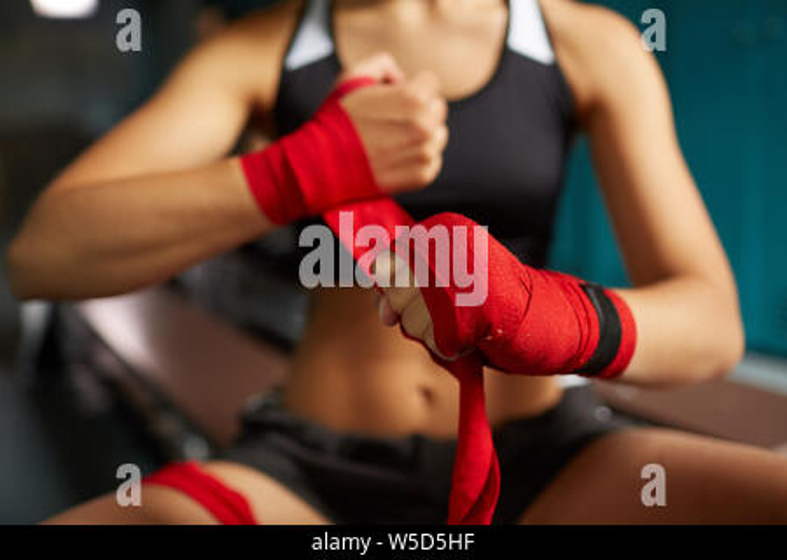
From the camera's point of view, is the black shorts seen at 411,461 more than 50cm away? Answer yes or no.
yes

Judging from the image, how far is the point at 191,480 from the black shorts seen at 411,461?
21.0cm

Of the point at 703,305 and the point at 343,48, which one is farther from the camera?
the point at 343,48

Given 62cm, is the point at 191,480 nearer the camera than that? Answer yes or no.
no

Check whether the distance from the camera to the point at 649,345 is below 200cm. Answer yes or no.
yes

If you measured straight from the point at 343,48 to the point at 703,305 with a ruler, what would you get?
44.1cm

